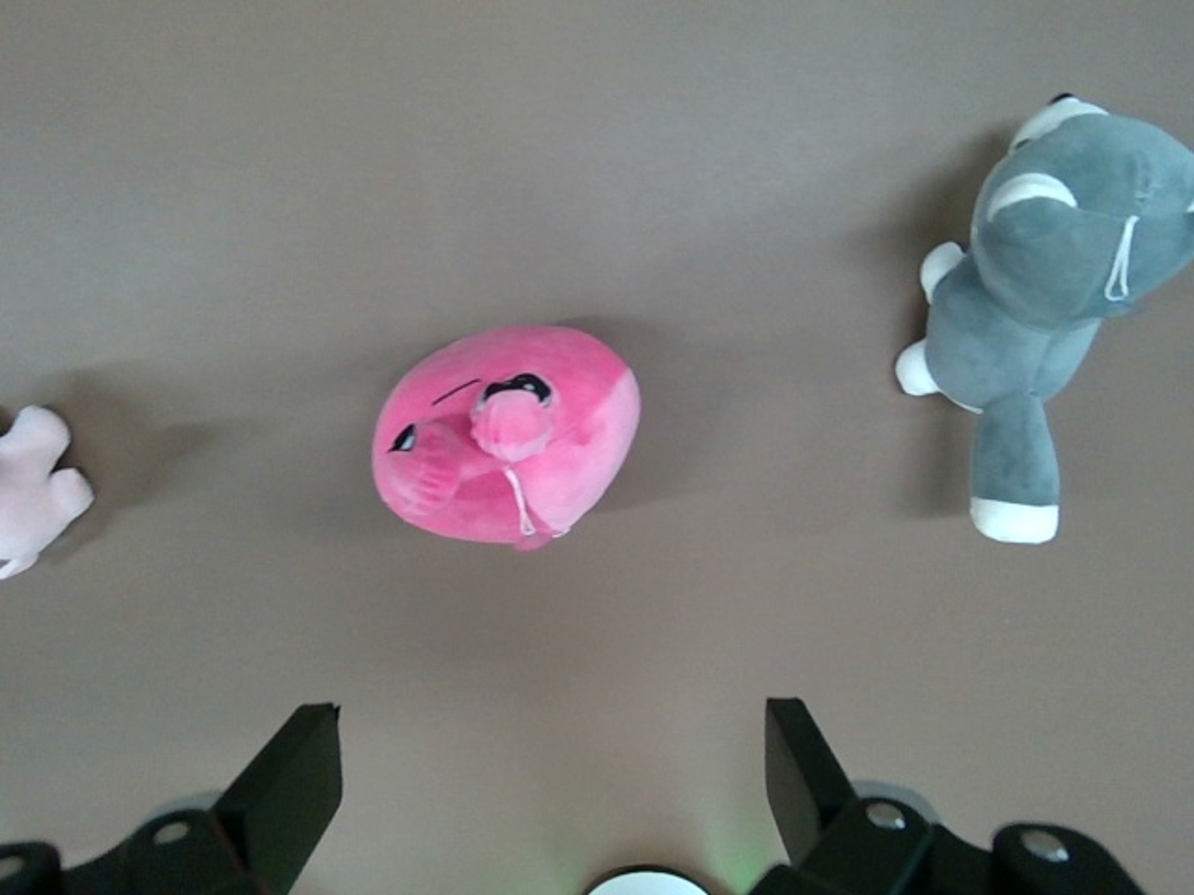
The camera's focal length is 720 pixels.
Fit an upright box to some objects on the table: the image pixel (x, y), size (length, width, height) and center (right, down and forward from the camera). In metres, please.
1. pink plush toy: [513, 435]; [0.149, 0.136, 0.197]; [-0.046, -0.010, 0.478] m

